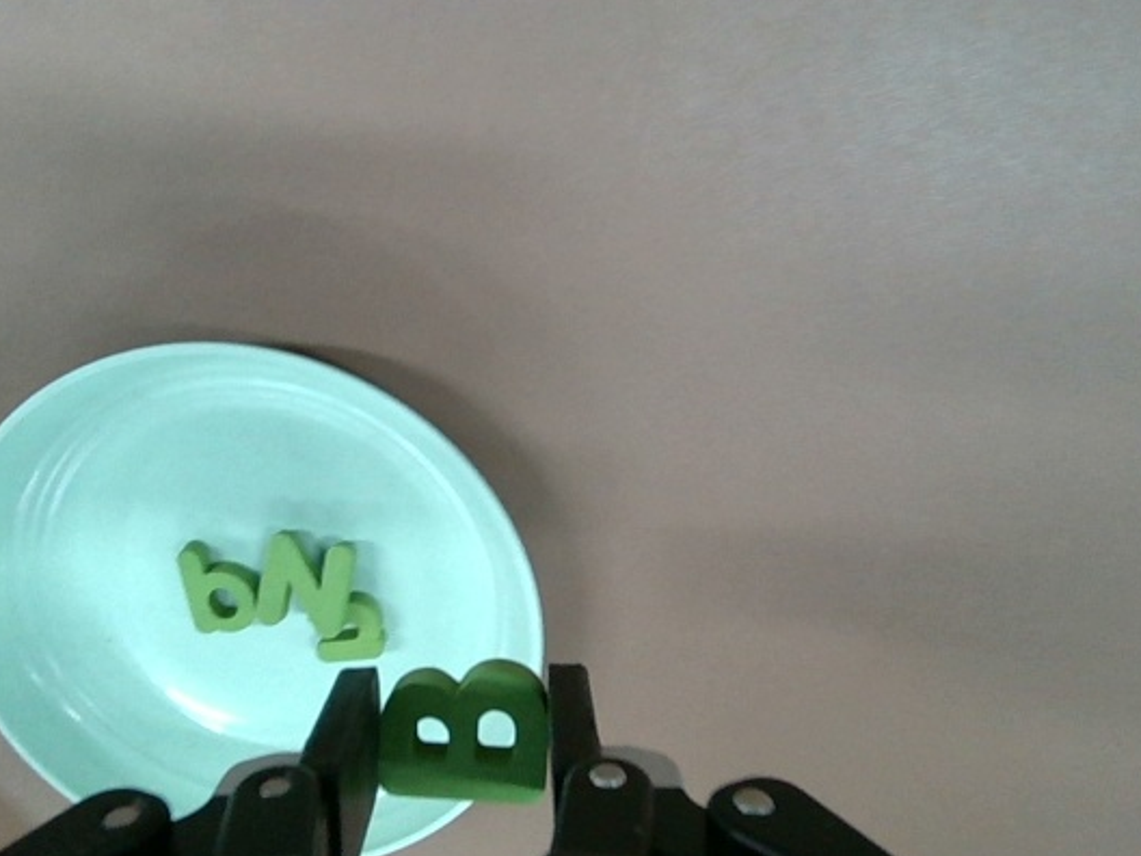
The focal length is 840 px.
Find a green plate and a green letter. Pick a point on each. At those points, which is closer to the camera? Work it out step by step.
Green plate: at (158, 448), depth: about 27.7 cm
Green letter: at (461, 768), depth: about 14.4 cm
Depths: 14.4 < 27.7
Answer: green letter
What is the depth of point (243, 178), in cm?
25.6
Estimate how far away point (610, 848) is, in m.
0.098
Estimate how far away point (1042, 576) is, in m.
0.282
